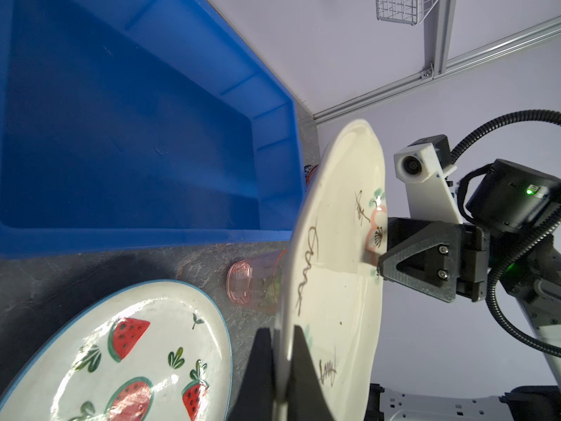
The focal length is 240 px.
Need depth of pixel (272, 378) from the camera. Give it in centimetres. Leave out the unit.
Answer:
7.1
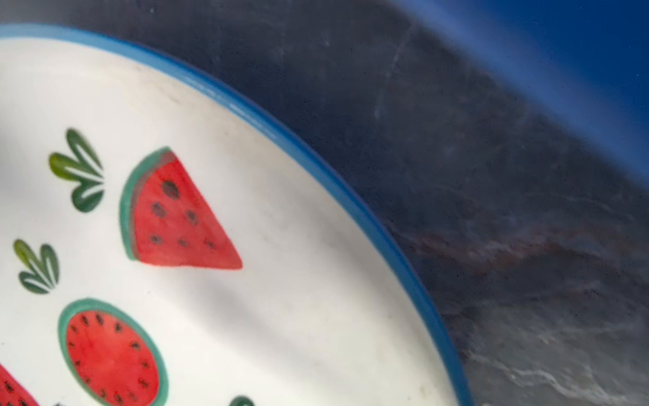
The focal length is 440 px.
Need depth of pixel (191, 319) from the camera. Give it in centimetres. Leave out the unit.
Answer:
11.8
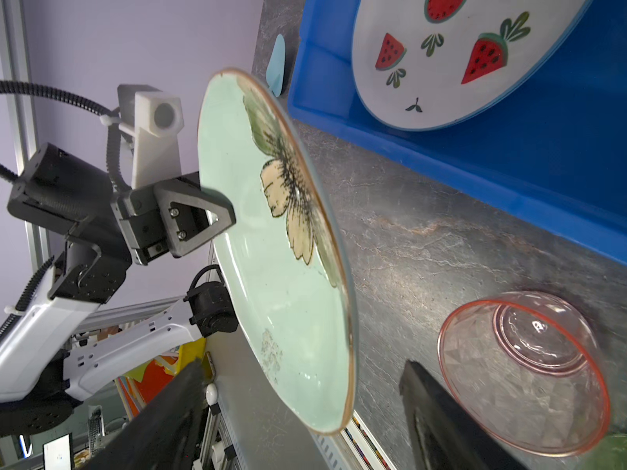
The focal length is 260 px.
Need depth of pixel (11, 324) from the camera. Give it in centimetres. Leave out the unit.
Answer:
29.8
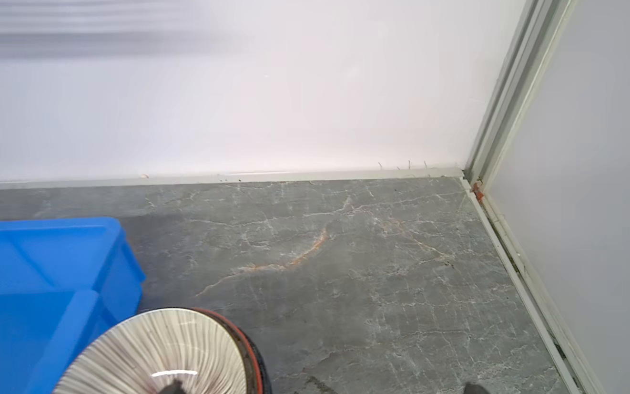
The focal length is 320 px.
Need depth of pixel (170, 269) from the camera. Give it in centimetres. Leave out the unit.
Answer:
38.8
